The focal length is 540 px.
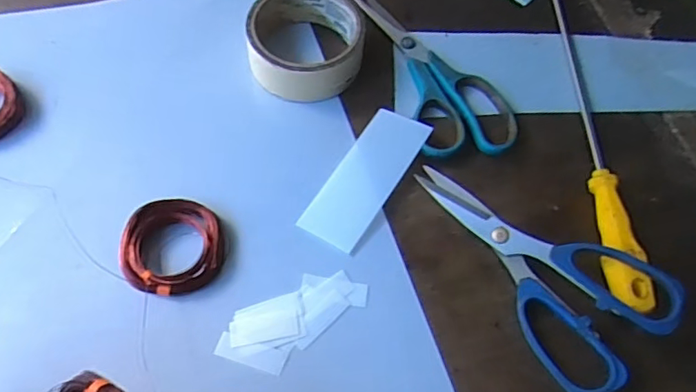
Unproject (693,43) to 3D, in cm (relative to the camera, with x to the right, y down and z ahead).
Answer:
(30.4, -13.5, 48.5)

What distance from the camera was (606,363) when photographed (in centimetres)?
32.1

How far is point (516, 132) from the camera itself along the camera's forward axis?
406 millimetres

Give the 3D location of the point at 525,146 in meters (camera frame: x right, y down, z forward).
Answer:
(0.133, -0.037, 0.410)

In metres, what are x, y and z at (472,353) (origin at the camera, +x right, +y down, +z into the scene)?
(0.078, 0.099, 0.338)

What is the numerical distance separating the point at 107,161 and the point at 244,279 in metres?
0.140

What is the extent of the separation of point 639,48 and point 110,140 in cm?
44.6

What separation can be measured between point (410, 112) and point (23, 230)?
0.943 ft

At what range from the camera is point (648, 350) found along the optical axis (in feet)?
1.119

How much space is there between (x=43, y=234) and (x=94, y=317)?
75 mm

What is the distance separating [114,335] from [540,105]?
1.152ft

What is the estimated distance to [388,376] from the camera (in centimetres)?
32.8

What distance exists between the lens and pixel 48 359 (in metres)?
0.312

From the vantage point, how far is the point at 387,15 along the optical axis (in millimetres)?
463

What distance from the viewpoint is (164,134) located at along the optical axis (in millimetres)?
405

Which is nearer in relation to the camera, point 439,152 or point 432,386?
point 432,386

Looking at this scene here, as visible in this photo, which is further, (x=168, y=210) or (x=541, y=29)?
(x=541, y=29)

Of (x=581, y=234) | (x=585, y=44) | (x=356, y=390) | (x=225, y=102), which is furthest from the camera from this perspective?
(x=585, y=44)

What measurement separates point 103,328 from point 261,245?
110 millimetres

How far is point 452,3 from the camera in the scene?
1.572ft

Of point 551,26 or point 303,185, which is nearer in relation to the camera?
point 303,185

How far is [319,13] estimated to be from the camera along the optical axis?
17.56 inches

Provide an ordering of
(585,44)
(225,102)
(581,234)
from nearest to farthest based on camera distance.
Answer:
(581,234), (225,102), (585,44)
